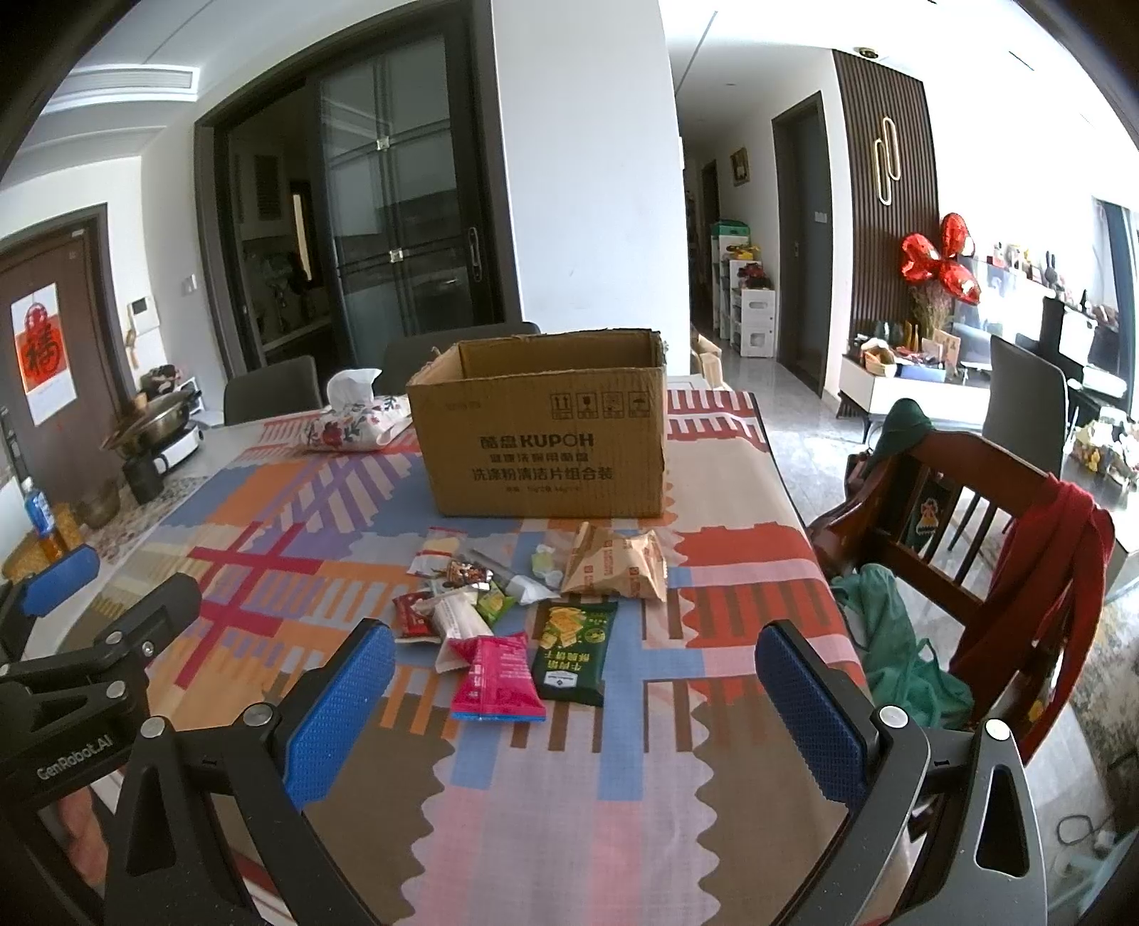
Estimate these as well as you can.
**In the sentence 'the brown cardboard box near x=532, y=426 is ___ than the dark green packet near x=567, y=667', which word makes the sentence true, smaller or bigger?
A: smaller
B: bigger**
B

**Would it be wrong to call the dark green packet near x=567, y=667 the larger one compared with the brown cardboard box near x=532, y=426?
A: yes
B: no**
A

